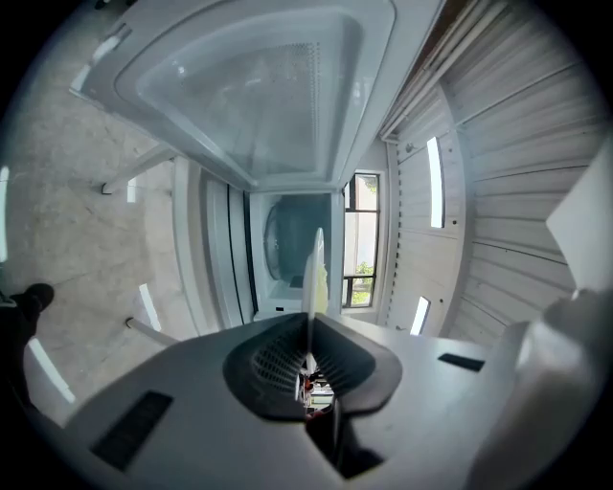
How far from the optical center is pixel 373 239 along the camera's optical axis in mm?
3156

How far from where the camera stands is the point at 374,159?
2.72 metres

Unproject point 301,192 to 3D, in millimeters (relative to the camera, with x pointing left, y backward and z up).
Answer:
(14, -318, 114)

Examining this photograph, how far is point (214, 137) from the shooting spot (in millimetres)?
124

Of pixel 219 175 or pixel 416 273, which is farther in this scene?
pixel 416 273

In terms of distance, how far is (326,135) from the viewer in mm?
140

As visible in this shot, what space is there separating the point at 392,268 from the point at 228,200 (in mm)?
3410

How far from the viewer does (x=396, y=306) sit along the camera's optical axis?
2.76 meters

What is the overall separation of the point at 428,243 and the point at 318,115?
103.53 inches

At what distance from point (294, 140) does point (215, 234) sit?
20.6cm

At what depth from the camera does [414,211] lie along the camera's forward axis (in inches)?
88.80

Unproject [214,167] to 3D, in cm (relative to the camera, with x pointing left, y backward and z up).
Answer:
(13.7, -17.7, 11.1)

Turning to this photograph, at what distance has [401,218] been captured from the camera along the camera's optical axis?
267.0 cm

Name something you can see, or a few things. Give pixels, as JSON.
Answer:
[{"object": "plate", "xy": [315, 268]}]

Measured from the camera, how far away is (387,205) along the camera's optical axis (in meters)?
2.84

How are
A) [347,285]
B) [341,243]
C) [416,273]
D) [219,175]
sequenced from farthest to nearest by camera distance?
[347,285] → [416,273] → [341,243] → [219,175]

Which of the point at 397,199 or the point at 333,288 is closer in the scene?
the point at 333,288

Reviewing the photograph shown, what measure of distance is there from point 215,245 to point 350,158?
0.26 m
